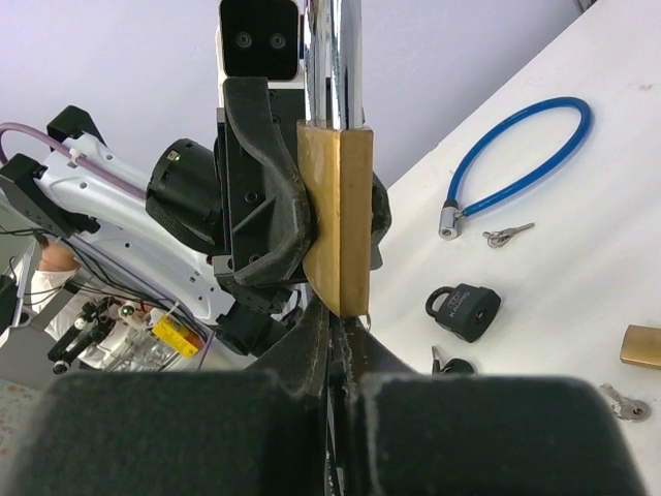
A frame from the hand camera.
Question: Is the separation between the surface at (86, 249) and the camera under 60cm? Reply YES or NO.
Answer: NO

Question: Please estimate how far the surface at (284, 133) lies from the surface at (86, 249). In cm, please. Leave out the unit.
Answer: 78.2

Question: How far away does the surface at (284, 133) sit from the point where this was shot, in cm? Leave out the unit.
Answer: 20.0

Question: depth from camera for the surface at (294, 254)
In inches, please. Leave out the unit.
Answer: 4.8

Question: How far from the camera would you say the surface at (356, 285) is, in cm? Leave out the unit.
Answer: 10.7

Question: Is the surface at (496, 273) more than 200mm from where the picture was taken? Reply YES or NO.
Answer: YES

